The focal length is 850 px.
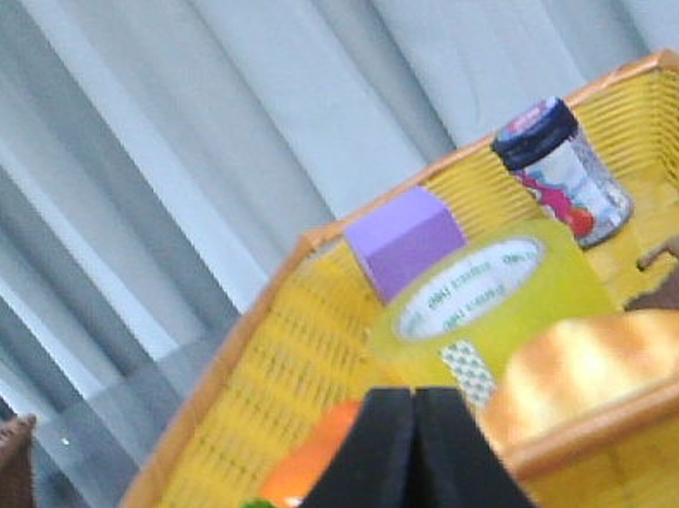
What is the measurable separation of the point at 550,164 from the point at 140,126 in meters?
0.439

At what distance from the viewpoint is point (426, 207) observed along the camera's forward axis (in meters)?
0.504

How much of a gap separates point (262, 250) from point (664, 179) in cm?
42.3

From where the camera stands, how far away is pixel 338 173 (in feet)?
2.536

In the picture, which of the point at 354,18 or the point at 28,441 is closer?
the point at 28,441

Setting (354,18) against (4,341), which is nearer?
(354,18)

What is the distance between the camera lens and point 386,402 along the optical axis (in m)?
0.107

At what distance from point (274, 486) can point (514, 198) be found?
0.284m

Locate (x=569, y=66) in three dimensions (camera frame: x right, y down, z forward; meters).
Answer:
(0.196, -0.160, 0.711)

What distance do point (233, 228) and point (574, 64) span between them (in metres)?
0.342

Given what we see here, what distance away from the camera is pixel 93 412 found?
0.807 meters

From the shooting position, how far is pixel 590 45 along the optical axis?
0.716 metres

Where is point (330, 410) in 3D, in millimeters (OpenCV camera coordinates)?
(-5, 79, 433)

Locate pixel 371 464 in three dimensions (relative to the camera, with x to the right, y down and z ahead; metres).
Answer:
(0.003, 0.022, 0.091)

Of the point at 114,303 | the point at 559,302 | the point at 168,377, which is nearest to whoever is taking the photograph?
the point at 559,302

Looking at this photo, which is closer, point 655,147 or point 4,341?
point 655,147

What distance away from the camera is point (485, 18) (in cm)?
70.0

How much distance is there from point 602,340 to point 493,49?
0.475 metres

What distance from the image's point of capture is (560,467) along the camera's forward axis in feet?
0.721

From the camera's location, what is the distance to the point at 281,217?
0.819 metres

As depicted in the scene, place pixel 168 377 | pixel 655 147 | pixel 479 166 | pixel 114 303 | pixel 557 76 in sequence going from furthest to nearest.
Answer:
pixel 114 303 → pixel 168 377 → pixel 557 76 → pixel 479 166 → pixel 655 147

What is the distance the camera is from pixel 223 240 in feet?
2.656

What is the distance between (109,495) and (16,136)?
35.7cm
